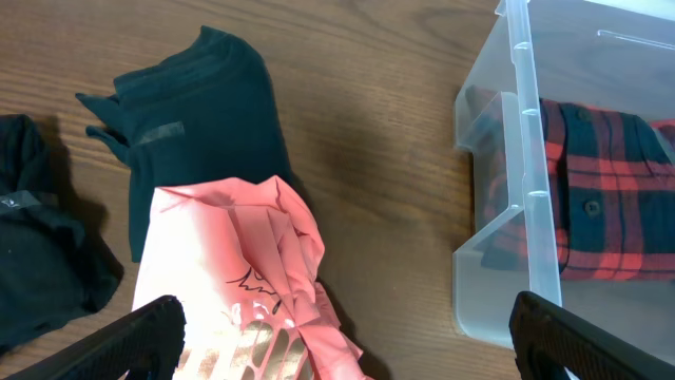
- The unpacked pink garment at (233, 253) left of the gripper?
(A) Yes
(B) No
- A
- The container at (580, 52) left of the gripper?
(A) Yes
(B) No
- B
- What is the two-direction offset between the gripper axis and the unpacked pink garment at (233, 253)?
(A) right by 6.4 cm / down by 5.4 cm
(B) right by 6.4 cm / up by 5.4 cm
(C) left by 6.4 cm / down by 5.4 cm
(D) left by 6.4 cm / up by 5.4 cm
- C
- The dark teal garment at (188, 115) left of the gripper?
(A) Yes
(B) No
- A
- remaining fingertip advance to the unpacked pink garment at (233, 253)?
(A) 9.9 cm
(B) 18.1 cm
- A
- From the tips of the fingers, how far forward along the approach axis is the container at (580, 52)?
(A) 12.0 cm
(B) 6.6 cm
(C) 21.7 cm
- C
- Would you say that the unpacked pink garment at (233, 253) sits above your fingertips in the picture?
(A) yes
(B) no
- A
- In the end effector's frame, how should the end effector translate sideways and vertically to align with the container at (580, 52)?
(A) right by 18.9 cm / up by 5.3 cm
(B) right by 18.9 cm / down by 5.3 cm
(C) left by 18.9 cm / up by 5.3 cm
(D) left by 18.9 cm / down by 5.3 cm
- A
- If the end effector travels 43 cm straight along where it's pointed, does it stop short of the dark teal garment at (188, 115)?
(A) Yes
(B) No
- B
